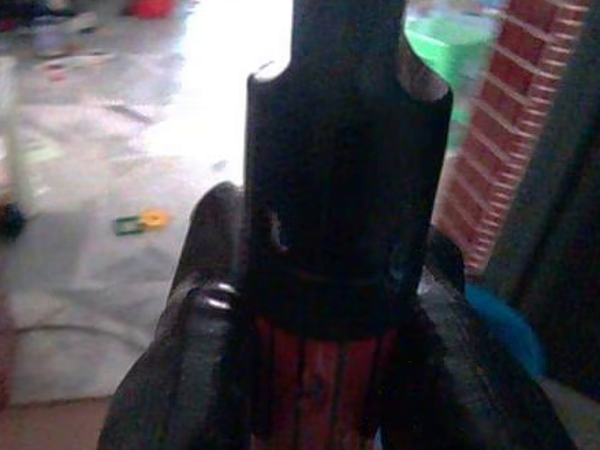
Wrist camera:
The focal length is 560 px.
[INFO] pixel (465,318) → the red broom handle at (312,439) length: 2.8cm
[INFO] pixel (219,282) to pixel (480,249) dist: 103.1cm
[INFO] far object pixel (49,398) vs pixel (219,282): pixel (49,398)
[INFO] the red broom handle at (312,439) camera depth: 8.1cm
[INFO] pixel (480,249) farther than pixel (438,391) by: 98.0cm
